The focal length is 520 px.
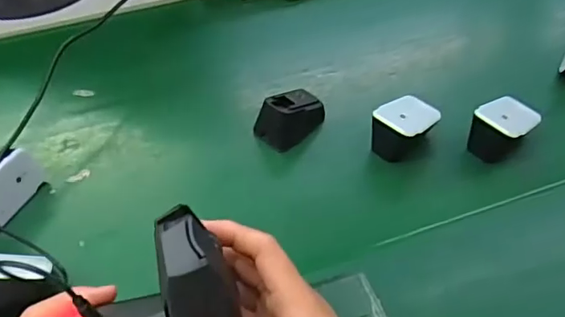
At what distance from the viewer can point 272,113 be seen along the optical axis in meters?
0.487

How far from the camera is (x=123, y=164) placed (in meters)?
0.485

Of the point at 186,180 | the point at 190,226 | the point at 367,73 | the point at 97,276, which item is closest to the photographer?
the point at 190,226

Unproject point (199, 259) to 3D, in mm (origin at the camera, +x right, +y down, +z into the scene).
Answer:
(-40, 49, 250)

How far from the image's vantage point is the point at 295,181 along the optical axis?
0.490 metres

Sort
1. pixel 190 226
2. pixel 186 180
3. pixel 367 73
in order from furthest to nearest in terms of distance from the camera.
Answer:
pixel 367 73, pixel 186 180, pixel 190 226

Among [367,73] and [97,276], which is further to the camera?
[367,73]

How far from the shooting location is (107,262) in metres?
0.418

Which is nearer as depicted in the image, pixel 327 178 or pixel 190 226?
pixel 190 226

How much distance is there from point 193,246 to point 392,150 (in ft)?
0.888

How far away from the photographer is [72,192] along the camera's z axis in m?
0.465

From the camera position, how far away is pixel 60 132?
0.519 metres

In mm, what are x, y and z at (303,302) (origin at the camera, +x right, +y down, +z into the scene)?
(12, 80, 287)

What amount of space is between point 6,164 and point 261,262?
10.18 inches

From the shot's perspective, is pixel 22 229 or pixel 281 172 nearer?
pixel 22 229

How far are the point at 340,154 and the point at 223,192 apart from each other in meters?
0.124

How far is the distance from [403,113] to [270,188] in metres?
0.139

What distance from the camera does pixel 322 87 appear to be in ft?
1.829

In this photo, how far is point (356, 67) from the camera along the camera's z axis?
1.875 ft

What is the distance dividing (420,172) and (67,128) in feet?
1.168

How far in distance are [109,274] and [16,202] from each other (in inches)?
4.32

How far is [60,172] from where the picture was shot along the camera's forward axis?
0.476m

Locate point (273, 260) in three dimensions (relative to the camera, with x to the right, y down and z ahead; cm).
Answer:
(-0.5, 5.8, 29.8)
